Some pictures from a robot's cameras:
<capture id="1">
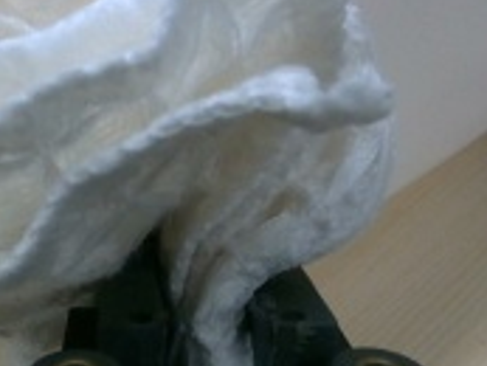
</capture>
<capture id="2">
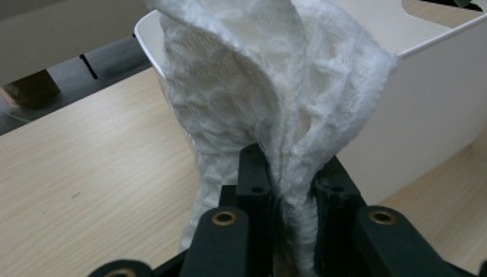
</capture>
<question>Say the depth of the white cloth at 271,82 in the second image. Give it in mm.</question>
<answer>87 mm.</answer>
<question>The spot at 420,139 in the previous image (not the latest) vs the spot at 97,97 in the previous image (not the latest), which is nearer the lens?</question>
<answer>The spot at 97,97 in the previous image (not the latest).</answer>
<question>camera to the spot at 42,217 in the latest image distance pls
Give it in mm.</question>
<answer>317 mm.</answer>
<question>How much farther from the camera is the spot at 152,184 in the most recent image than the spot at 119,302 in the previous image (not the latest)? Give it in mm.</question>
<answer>242 mm.</answer>
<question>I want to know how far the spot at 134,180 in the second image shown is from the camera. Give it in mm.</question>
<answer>333 mm.</answer>
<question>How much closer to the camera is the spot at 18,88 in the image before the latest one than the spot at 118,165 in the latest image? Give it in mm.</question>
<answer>271 mm.</answer>
